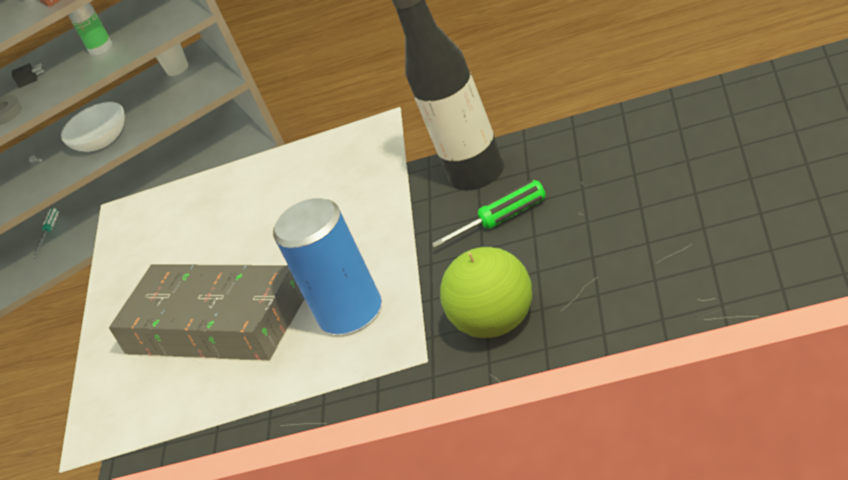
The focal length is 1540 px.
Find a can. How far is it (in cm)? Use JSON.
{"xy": [327, 266], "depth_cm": 140.0}
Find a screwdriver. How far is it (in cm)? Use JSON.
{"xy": [503, 208], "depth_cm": 149.3}
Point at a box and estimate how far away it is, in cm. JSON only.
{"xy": [208, 311], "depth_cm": 148.8}
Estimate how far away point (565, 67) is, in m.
3.06
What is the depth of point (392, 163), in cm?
164.5
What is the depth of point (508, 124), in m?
2.98
